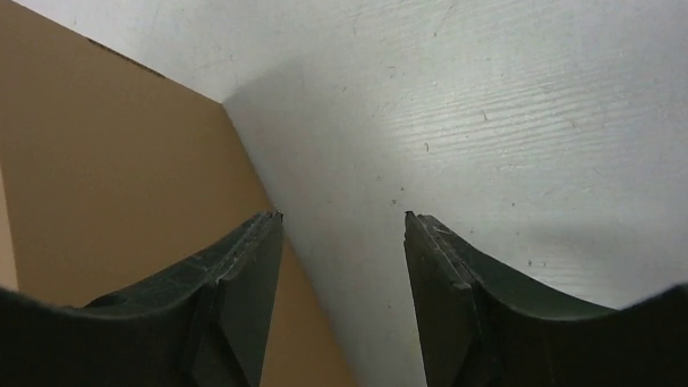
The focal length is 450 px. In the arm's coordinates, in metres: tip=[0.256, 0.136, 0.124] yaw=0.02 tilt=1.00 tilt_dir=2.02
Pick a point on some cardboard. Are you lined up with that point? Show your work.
Cardboard: pixel (126, 173)
Spot straight below the gripper: (458, 177)
Error right in the picture ≈ -0.125 m
Error up in the picture ≈ 0.004 m
Picture right, in the arm's axes = (cos(yaw), sin(yaw)) = (cos(0.02), sin(0.02)) = (1.000, 0.020)
Picture up, in the arm's axes = (-sin(yaw), cos(yaw)) = (-0.020, 1.000)
Move = error right · picture right + error up · picture up = -0.125 · (1.000, 0.020) + 0.004 · (-0.020, 1.000) = (-0.125, 0.002) m
Goal = tip + move = (0.256, 0.136) + (-0.125, 0.002) = (0.131, 0.138) m
Length of the move = √((-0.125)² + 0.002²) = 0.125 m
Lined up (within 0.02 m)? 0.125 ≥ 0.02, so no
